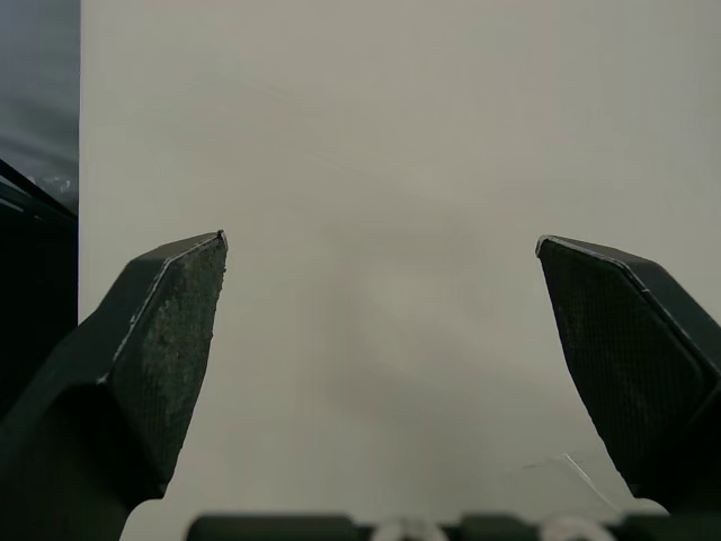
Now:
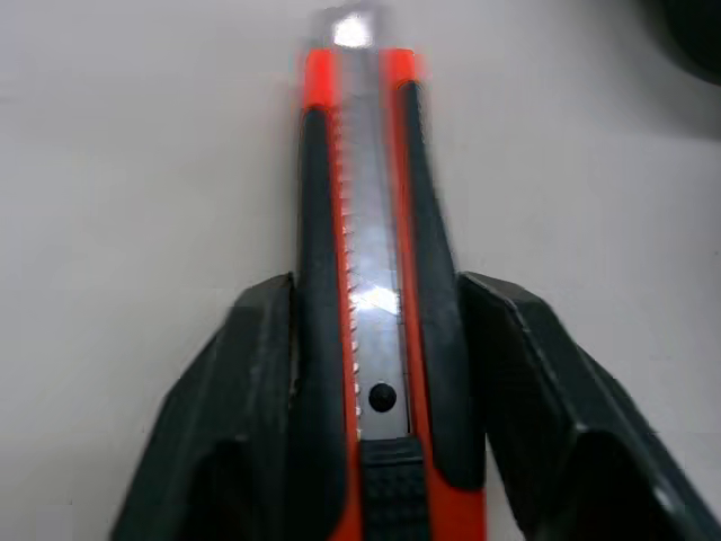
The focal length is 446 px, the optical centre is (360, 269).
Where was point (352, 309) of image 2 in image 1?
out of view
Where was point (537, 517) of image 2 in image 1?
on the gripper
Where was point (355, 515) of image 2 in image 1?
out of view
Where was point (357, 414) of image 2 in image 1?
out of view
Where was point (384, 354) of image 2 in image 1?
out of view
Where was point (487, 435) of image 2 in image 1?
on the gripper
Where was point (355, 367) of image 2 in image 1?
out of view
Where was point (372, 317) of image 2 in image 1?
out of view
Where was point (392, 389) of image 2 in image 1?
out of view
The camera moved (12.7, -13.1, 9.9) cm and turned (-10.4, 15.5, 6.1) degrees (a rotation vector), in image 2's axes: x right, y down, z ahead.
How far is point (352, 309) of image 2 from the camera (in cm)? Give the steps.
Match in image 1: out of view, so can't triangulate
Depth by eye ~ 8.3 cm
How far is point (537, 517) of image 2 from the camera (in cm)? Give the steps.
Match in image 1: it moves with the camera, so can't triangulate
Depth by eye ~ 6.1 cm
